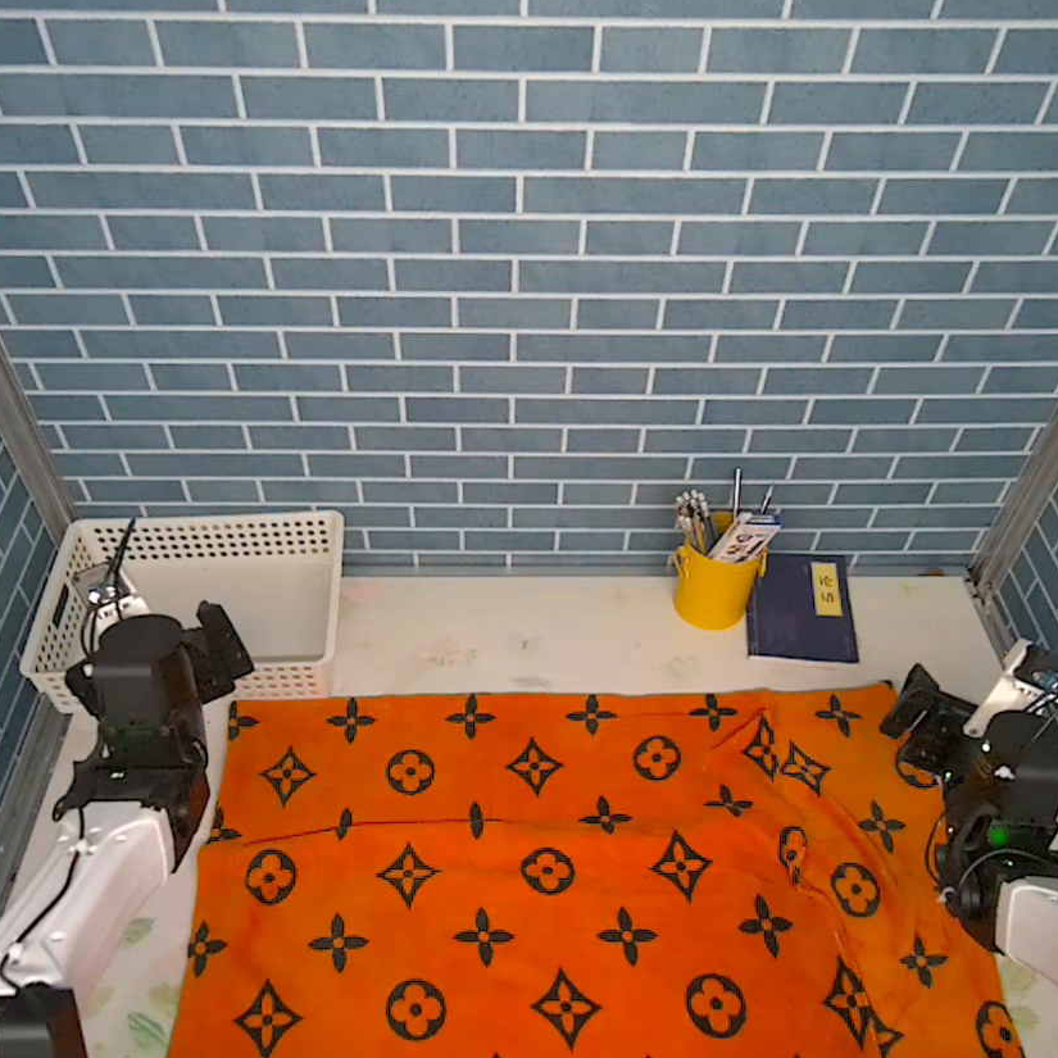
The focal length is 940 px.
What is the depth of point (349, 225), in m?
0.91
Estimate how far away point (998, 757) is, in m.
0.68
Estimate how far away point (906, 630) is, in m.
1.19
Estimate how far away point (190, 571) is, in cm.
121.9
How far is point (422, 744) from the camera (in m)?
1.06
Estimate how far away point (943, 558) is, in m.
1.27
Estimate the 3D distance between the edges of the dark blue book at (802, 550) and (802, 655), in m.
0.17
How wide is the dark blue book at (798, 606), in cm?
14.2
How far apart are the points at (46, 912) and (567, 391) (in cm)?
77.1
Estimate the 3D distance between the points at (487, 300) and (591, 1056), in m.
0.74
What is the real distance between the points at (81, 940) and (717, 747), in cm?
71.1
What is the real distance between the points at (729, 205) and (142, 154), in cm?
54.8
